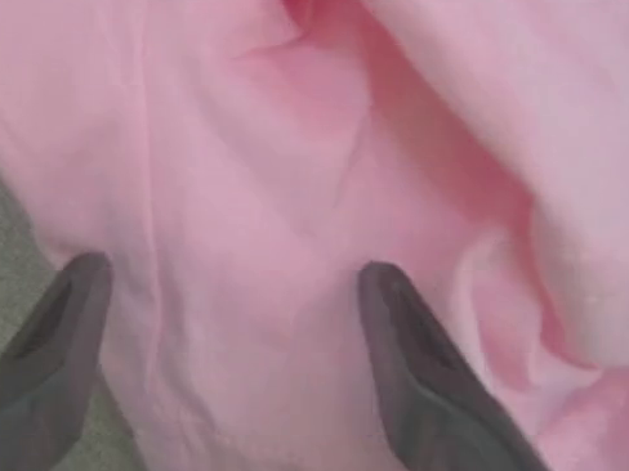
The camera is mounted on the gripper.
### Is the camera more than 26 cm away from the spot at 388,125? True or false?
False

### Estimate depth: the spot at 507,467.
7.7 cm

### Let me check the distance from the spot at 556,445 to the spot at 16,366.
9.2 cm

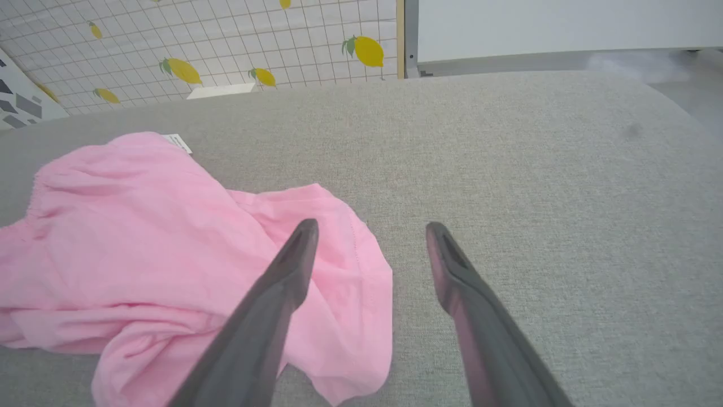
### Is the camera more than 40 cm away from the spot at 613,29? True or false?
True

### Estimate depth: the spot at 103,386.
13.2 cm

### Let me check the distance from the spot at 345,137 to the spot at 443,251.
22.5 cm

